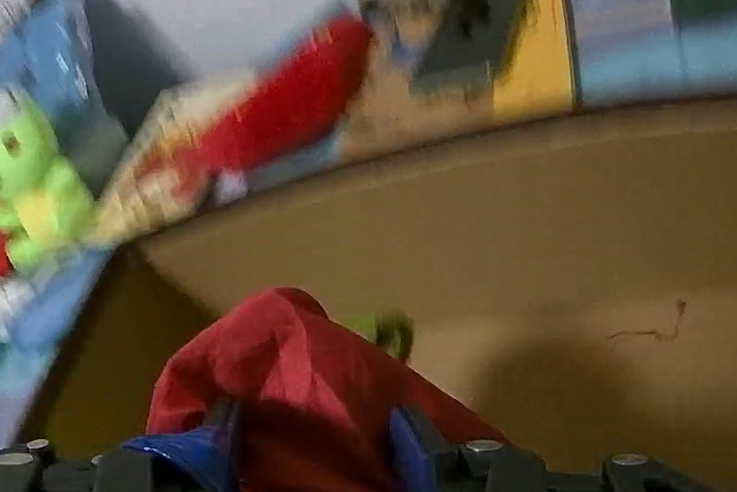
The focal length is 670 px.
To protect a centred gripper from the green frog plush at pixel (25, 191), on which side should a bumper pad go, right or left?
left

A tight bounding box around the green frog plush at pixel (25, 191) must grow to also include the red plush at pixel (291, 99). Which side edge has to be pushed outward, the right or left one?
right

Rejecting the object shown higher in the frame, which of the red plush at pixel (291, 99) or the green frog plush at pixel (25, 191) would be chosen?
the green frog plush

